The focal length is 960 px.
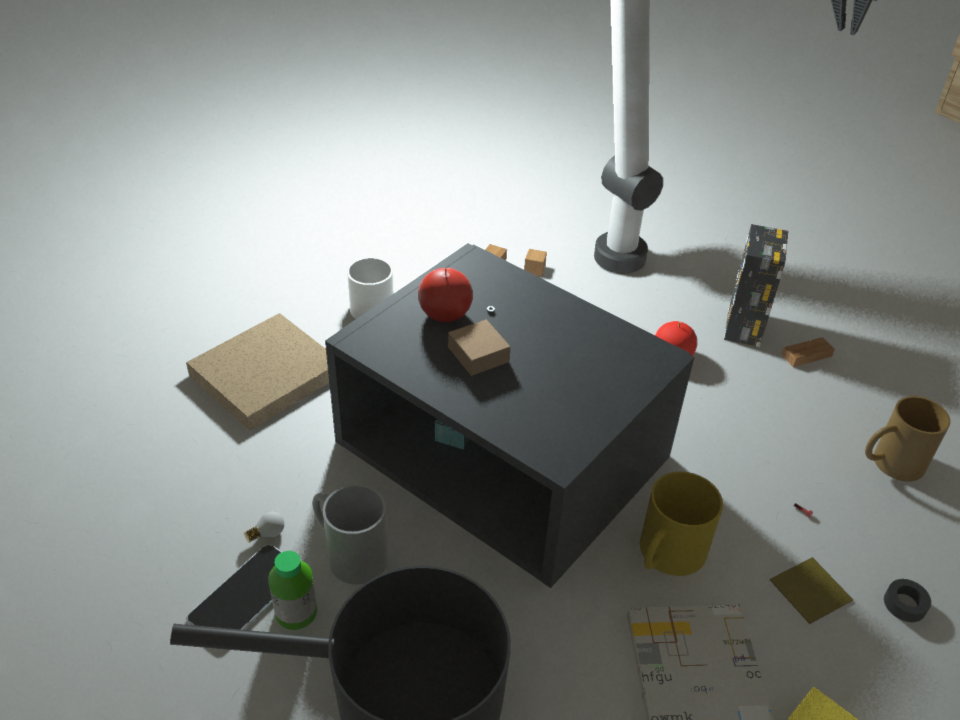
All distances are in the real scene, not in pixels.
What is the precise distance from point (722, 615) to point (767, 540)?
158 millimetres

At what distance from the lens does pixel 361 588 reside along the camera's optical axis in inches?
43.26

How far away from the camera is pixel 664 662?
1153mm

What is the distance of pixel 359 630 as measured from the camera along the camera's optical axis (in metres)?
1.141

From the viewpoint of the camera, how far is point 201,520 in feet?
4.283

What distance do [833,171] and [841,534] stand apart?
0.997 m

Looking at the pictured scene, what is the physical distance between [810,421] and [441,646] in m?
0.690

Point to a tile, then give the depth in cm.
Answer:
(811,590), 125.0 cm

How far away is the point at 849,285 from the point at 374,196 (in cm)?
92.0

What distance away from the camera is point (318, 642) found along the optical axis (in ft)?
3.425

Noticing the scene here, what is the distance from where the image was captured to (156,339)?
157.6cm

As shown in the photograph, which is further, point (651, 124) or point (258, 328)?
point (651, 124)

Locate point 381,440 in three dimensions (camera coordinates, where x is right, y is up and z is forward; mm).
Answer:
(-144, -118, 1404)

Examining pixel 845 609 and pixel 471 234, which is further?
pixel 471 234

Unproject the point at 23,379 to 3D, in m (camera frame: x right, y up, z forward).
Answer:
(-0.714, -0.030, 1.497)

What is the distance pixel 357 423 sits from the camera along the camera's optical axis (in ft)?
4.645

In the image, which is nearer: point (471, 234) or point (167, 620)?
point (167, 620)

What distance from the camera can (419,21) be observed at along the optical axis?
8.347ft
